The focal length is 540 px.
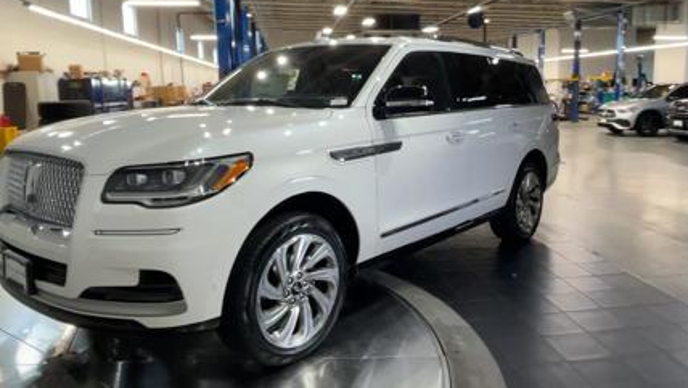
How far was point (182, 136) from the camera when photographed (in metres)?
2.37

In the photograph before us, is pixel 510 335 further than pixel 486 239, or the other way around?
pixel 486 239

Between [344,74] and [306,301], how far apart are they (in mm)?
1353

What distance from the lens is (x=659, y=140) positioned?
13555 millimetres

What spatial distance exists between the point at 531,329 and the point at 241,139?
2.05m

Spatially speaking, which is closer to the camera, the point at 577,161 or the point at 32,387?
the point at 32,387

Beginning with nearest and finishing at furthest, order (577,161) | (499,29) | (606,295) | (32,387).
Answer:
(32,387) → (606,295) → (577,161) → (499,29)

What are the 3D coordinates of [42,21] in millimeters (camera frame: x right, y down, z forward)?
(-6089, -3512, 11291)

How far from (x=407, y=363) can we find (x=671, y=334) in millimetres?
1641

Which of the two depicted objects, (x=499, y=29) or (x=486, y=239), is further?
(x=499, y=29)

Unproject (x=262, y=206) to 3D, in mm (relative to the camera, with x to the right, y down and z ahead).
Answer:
(-349, 53, 2397)

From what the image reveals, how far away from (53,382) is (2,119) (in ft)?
25.6

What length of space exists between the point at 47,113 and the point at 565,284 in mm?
7858

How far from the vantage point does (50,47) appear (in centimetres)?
1181

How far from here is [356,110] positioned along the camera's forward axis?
289cm

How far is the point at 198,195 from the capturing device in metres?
2.22

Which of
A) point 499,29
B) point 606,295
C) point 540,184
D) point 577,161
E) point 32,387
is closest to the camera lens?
point 32,387

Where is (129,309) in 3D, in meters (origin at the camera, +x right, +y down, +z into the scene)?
(-0.85, 0.46, 2.25)

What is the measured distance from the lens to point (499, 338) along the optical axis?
3094 mm

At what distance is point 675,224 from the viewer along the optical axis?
5504 mm

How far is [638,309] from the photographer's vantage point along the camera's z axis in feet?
11.3

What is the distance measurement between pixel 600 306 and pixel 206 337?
249 cm

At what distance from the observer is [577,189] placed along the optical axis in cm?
750
